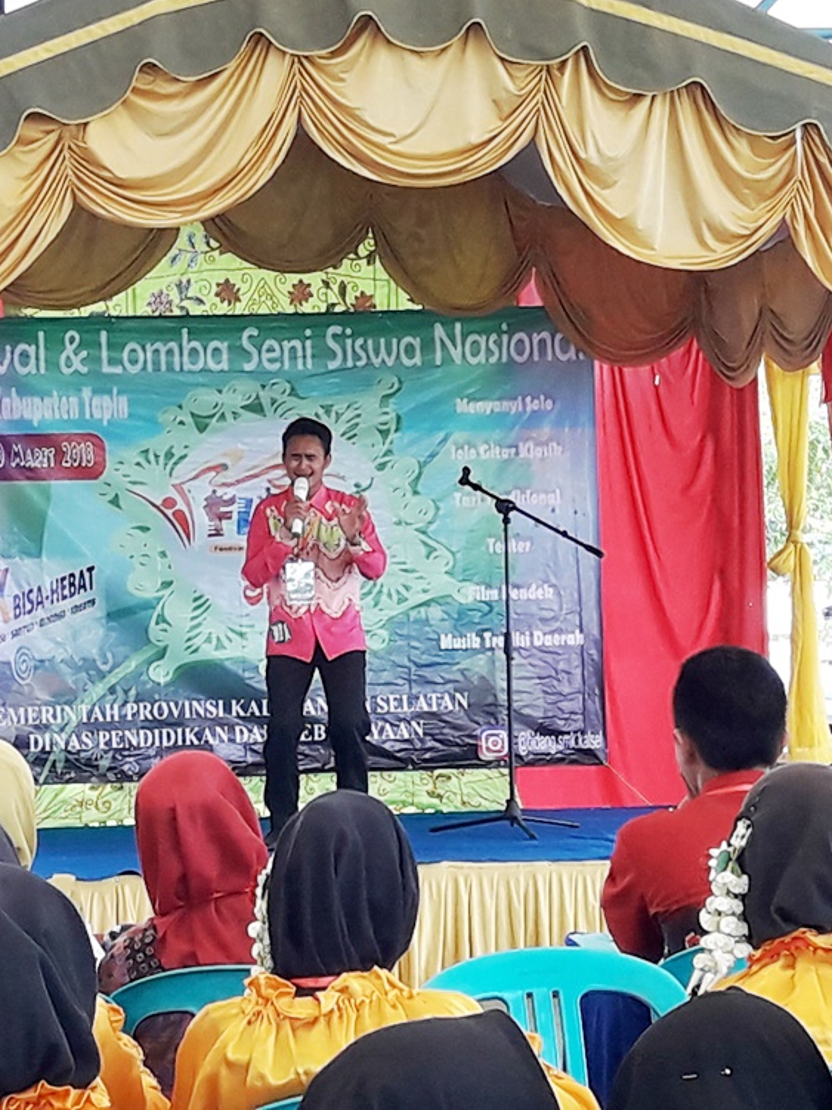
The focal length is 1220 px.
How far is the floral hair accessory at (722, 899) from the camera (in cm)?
178.0
